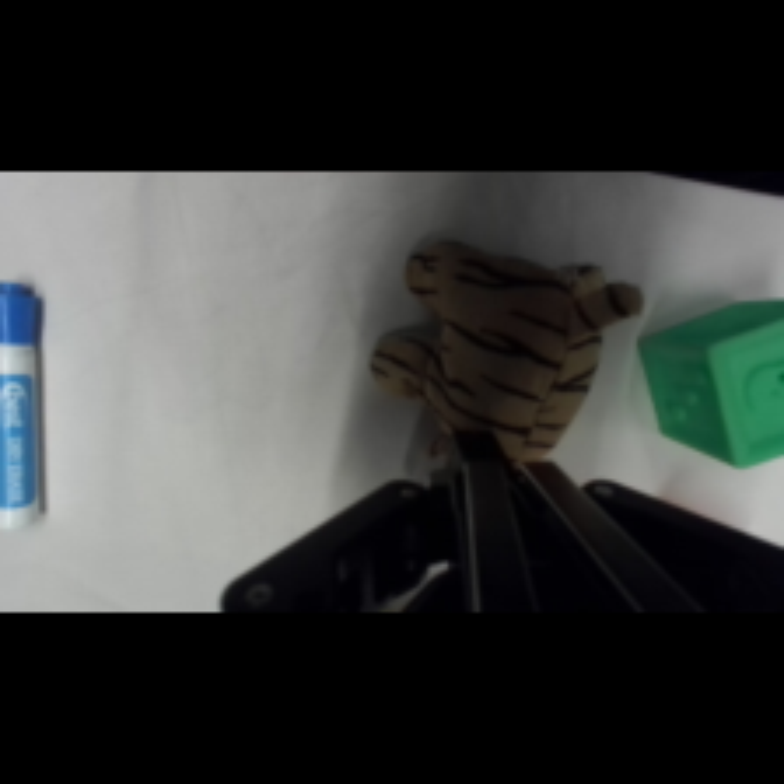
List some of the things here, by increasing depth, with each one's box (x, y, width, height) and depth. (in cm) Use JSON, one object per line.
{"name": "green block", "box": [640, 301, 144, 168], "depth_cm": 18.0}
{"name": "blue and white marker", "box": [0, 284, 42, 244], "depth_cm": 20.7}

